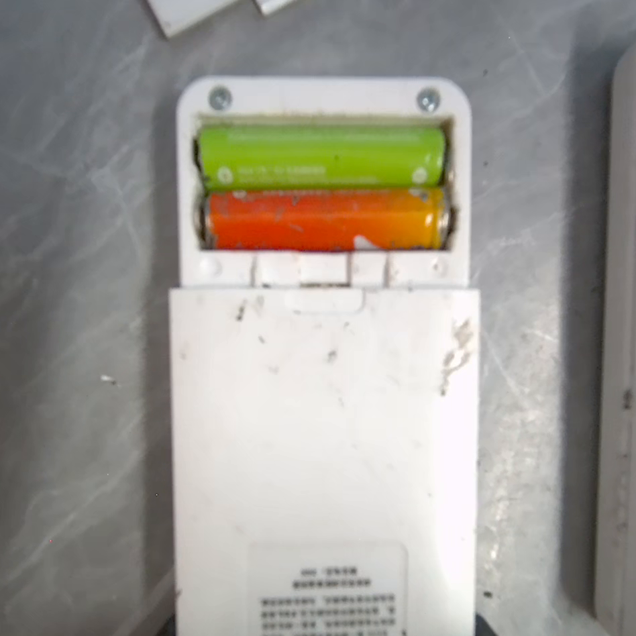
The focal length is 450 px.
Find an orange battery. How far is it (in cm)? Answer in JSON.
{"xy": [274, 219], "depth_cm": 7.8}
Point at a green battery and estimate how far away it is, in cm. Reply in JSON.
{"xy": [251, 157], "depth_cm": 7.8}
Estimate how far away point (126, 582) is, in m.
0.10
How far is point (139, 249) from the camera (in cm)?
9.2
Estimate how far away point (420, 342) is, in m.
0.08
